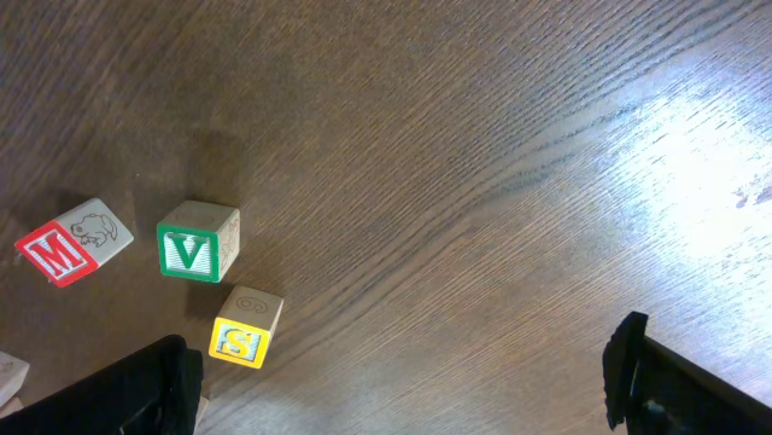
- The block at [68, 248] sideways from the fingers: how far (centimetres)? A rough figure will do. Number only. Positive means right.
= -16
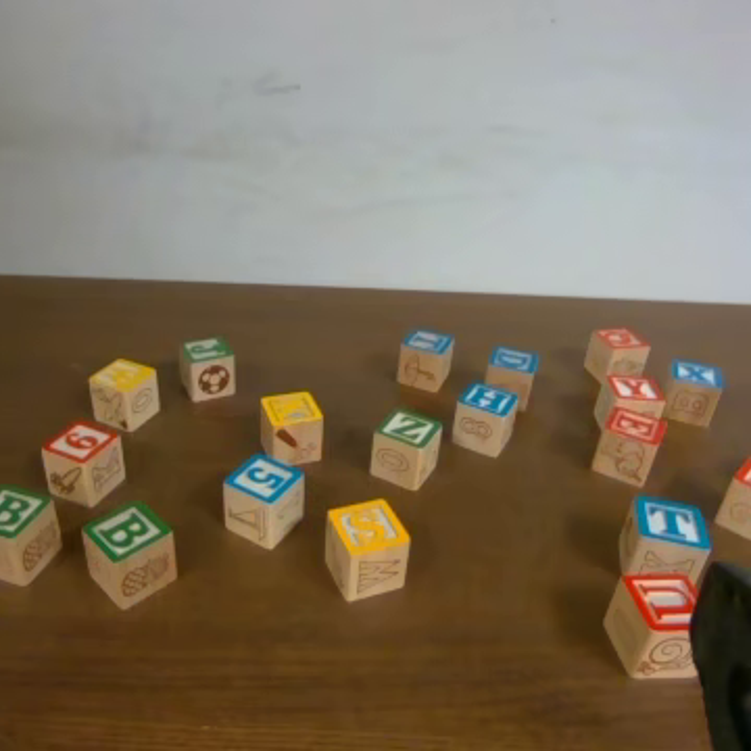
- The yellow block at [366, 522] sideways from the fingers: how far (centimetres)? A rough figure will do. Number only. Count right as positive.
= +2
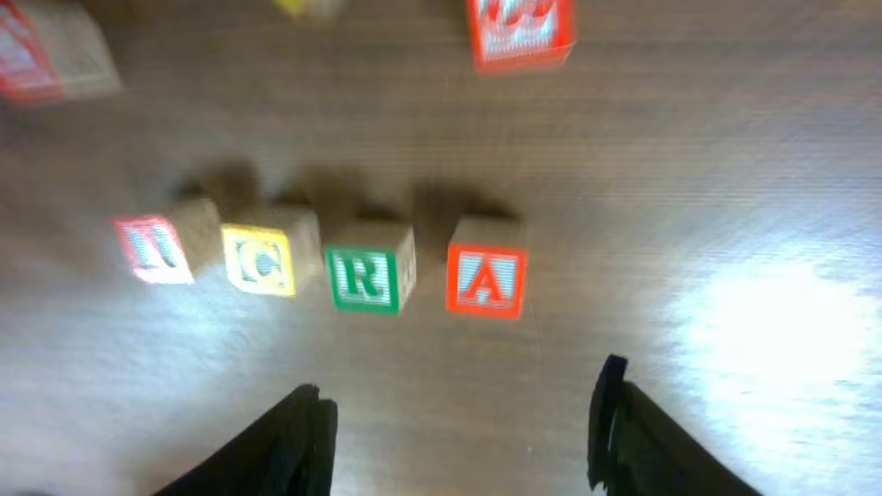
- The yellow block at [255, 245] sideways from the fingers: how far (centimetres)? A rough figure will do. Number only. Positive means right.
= -8
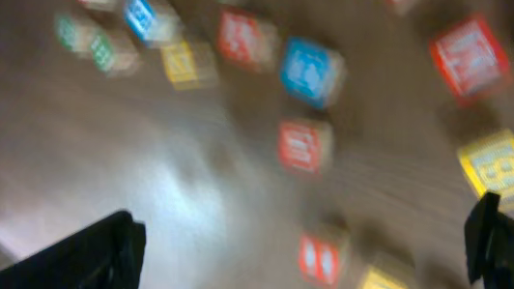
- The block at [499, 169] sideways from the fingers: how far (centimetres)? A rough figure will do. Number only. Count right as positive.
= +12
